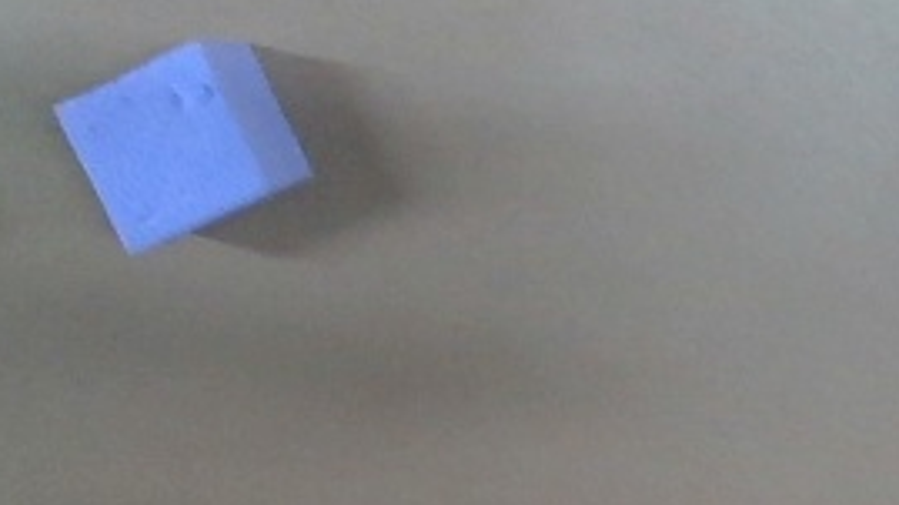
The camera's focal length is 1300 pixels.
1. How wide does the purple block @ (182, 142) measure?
Just about 75 millimetres.
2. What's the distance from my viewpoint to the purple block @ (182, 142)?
Around 464 millimetres.
